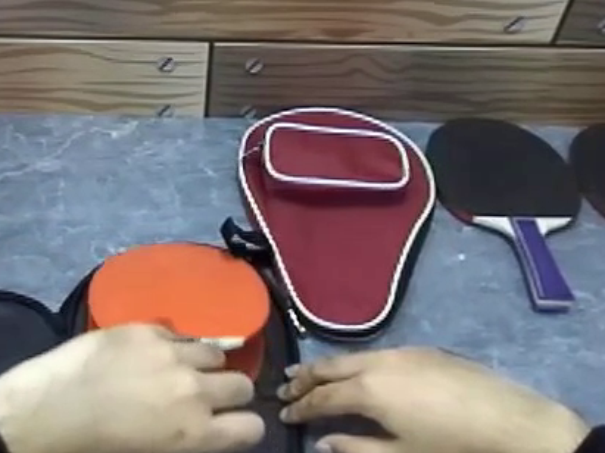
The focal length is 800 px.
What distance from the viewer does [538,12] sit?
84.4cm

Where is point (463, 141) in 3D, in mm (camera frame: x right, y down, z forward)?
(172, -95, 922)

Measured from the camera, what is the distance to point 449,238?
2.729 feet

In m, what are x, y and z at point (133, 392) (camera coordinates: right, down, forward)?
(-0.097, 0.095, 0.461)

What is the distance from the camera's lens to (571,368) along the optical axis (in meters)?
0.759

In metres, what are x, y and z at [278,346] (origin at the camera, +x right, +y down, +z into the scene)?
(-0.023, 0.103, 0.709)

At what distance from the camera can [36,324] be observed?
2.110ft

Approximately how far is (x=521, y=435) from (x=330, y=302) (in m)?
0.205

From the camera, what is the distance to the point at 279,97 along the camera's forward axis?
0.881 m

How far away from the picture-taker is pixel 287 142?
817mm

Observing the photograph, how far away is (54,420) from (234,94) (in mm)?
510

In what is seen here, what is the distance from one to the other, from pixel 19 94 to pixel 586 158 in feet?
2.033

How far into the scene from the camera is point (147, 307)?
0.644 m

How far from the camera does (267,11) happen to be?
2.640 feet

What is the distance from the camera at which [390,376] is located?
60.6cm
